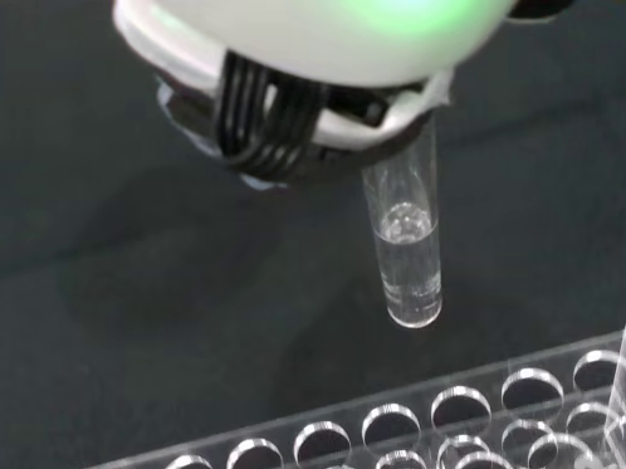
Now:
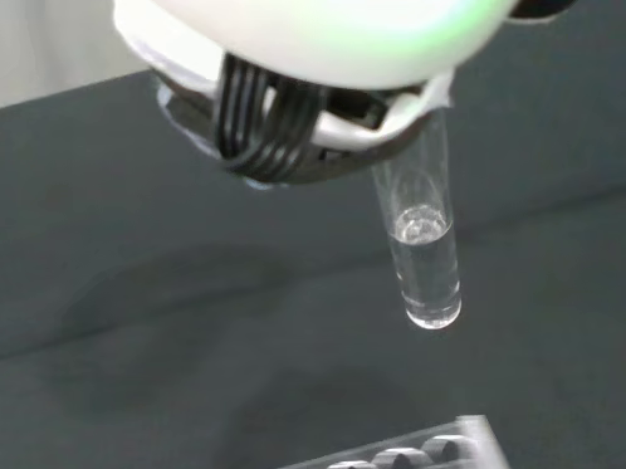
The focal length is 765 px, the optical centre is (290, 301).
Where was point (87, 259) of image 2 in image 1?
[113, 154]
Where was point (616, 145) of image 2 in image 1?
out of view
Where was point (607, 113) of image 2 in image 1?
out of view
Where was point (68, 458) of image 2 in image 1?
[91, 386]
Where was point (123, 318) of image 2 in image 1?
[157, 222]
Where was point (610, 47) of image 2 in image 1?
out of view
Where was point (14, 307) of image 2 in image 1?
[28, 210]
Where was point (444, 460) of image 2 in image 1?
[584, 391]
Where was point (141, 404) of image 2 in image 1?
[179, 322]
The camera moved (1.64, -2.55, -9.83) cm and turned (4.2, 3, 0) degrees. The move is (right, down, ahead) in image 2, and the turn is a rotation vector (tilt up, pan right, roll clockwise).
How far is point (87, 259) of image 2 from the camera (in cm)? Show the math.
Same point in image 1: (113, 154)
Lens distortion: small
With the camera's turn undone = (113, 154) rotated by (-4.2, -3, 0) degrees = (73, 210)
Disparity in y = 210 − 259 = -49 px
Pixels from centre = 210 − 301 = -91 px
Depth = (focal length × move down − pixels from centre × move ahead) ÷ disparity = (765 × (-2.55) − (-91) × (-9.83)) ÷ (-49) = (-1950.75 − 894.53) ÷ (-49) = -2845.28 ÷ (-49) = 58.1 cm
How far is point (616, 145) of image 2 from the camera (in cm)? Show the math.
Same point in image 1: out of view, so can't triangulate
Estimated depth ≈ 57.8 cm
